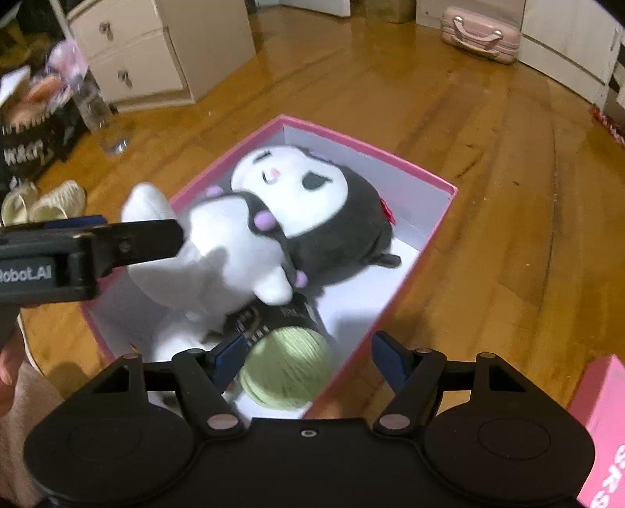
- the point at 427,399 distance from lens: 6.6 centimeters
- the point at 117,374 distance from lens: 7.3 centimeters
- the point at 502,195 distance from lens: 36.2 centimeters
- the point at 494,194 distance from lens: 36.3 centimeters
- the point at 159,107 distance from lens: 59.6 centimeters
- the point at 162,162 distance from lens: 48.7 centimeters
